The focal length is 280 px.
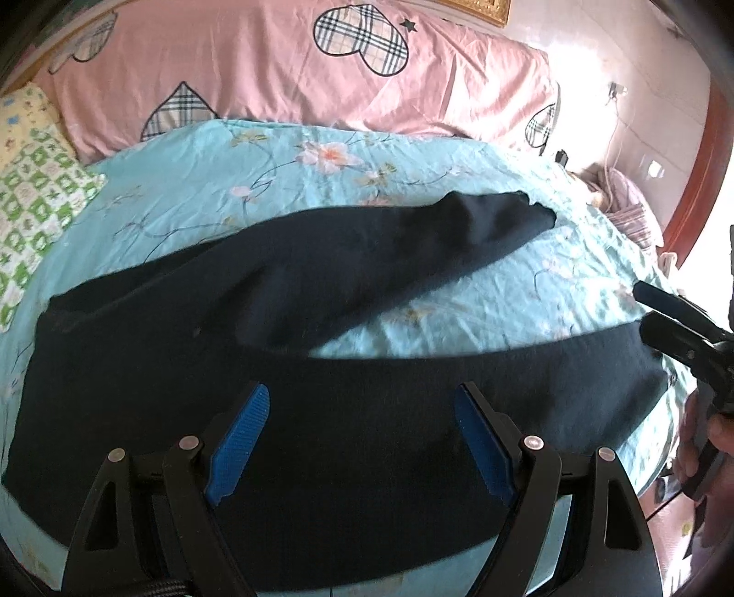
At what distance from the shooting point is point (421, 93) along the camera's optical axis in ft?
1.615

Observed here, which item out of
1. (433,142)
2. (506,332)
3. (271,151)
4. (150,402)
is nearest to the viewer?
(150,402)

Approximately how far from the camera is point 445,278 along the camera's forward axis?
0.272 m

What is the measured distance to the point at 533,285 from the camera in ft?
0.913

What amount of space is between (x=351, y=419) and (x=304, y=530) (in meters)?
0.080

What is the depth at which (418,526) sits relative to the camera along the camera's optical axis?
129 mm

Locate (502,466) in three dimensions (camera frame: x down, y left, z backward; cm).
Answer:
(4.7, -4.2, -6.6)

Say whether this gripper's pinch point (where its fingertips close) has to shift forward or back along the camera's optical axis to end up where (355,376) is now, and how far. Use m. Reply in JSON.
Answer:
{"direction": "forward", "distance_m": 0.059}

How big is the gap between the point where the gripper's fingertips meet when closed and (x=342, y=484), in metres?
0.074

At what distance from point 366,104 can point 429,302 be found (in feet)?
1.592

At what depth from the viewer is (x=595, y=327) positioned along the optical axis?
0.238 m

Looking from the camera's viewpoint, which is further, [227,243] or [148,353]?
[227,243]

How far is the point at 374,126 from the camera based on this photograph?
0.526 m

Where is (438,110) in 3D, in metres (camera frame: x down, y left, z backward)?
(-0.455, -0.181, -0.521)

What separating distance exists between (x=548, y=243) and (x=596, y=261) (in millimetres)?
106

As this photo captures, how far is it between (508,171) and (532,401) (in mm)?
533

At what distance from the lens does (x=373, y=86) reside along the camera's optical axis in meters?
0.460

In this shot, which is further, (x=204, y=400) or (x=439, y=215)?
(x=439, y=215)

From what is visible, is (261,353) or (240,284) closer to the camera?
(261,353)

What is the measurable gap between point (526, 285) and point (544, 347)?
9.1 cm

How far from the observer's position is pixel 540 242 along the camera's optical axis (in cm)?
34.4

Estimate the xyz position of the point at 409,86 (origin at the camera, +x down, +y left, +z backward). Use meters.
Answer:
(-0.489, -0.107, -0.477)

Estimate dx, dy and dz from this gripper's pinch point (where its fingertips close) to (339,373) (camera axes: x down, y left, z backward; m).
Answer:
(0.010, 0.014, -0.058)

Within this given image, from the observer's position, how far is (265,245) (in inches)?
10.03

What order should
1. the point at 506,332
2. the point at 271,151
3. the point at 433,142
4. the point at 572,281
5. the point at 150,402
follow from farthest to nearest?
the point at 433,142
the point at 271,151
the point at 572,281
the point at 506,332
the point at 150,402

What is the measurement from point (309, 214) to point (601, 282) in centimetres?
41.4

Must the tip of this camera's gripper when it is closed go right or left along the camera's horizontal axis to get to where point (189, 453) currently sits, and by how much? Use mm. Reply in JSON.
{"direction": "left", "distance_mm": 50}
